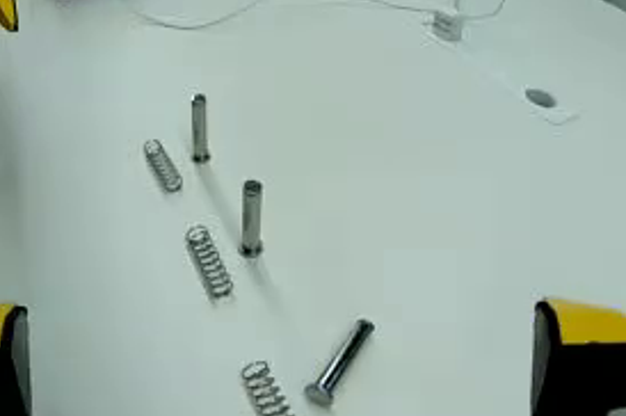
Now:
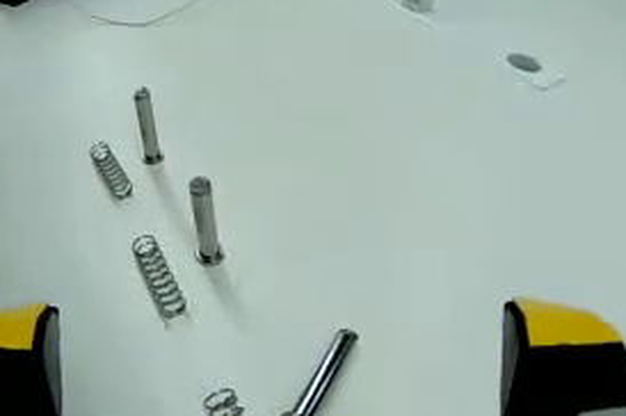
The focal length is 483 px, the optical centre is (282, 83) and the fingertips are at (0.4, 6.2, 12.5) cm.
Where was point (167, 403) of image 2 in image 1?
[207, 372]
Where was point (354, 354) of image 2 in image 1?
[370, 341]
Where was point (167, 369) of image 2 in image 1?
[211, 342]
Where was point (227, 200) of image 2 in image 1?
[268, 200]
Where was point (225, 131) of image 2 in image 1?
[268, 136]
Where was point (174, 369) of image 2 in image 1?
[217, 342]
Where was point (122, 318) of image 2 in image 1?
[169, 298]
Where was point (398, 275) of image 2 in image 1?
[415, 277]
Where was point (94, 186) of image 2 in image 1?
[146, 178]
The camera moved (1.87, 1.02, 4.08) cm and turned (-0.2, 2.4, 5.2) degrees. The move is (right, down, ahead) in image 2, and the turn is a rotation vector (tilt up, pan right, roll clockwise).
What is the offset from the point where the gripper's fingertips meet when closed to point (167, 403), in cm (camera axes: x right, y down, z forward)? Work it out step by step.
Same point in image 1: (207, 372)
Lens distortion: too large to triangulate
Depth ~ 18.6 cm
Right of the camera ~ -5.4 cm
Down from the camera ~ 15.0 cm
Offset = (right, down, depth) - fingertips = (-5.4, 15.0, 18.6) - (0.4, 6.2, 12.5) = (-5.8, 8.8, 6.1) cm
Is that point where the fingertips would close? no
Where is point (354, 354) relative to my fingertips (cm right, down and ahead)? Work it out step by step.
Same point in image 1: (370, 341)
Lens distortion: large, but it mostly cancels out here
Without the rotation = (370, 341) rotated by (0.2, -2.4, -5.2) degrees = (372, 329)
Shift in y = 329 - 354 = -25 px
Pixels from centre = 329 - 83 = 246 px
Depth = (focal length * move down - pixels from centre * move ahead) / shift = (483 * 1.02 - 246 * 4.08) / (-25) = (492.66 - 1003.68) / (-25) = -511.02 / (-25) = 20.4 cm
Right of the camera ~ 3.4 cm
Down from the camera ~ 13.0 cm
Offset = (right, down, depth) - fingertips = (3.4, 13.0, 20.4) - (0.4, 6.2, 12.5) = (3.0, 6.8, 7.9) cm
Is that point where the fingertips would close? no
